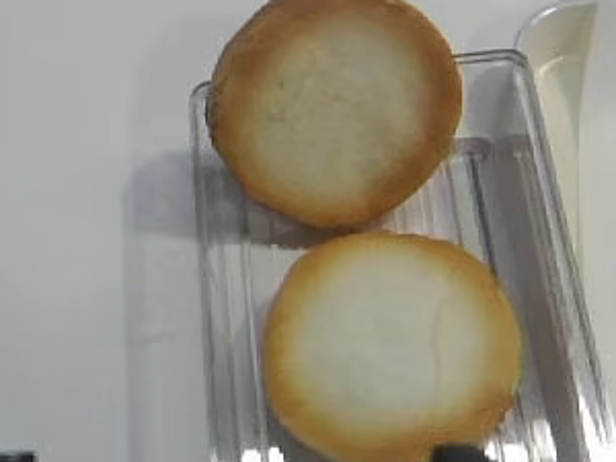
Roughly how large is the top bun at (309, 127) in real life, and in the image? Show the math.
Actual size: about 9.3 cm
Edges: (246, 191), (422, 15)
Size in pixels = sqrt((422 - 246)^2 + (191 - 15)^2) = 249 px
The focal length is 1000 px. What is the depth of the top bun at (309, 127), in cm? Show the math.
Distance = focal length * actual size / size in pixels = 1000 * 9.3 / 249 = 37.3 cm
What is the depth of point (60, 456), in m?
0.400
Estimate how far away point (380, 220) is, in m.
0.421
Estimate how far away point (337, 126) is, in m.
0.391
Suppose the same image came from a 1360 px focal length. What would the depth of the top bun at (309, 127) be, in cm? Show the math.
Distance = focal length * actual size / size in pixels = 1360 * 9.3 / 249 = 50.8 cm
